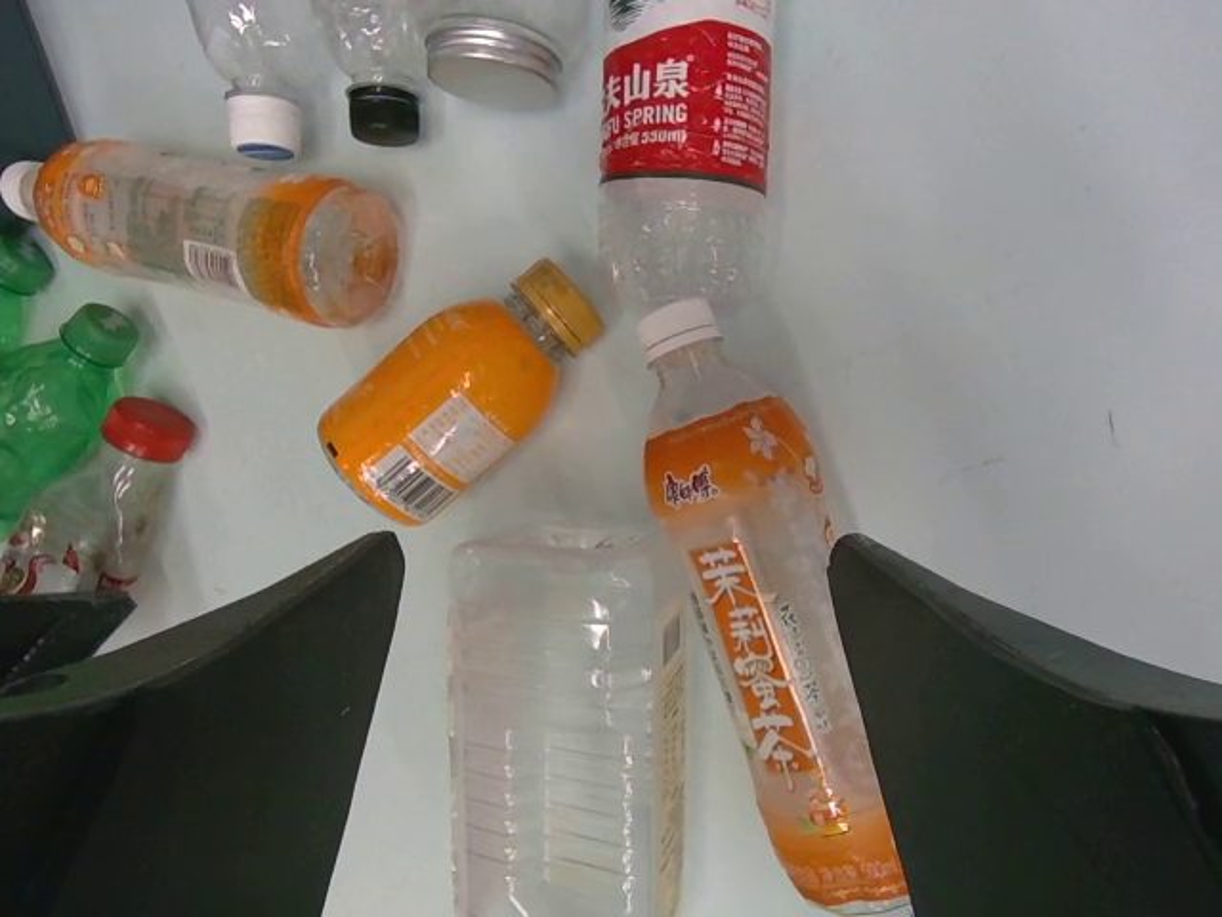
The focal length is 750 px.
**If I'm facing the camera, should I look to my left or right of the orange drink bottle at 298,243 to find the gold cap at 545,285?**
Left.

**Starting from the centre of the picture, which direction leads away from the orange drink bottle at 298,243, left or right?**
Right.

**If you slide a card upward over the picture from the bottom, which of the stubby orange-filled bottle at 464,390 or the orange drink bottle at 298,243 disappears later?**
The orange drink bottle.

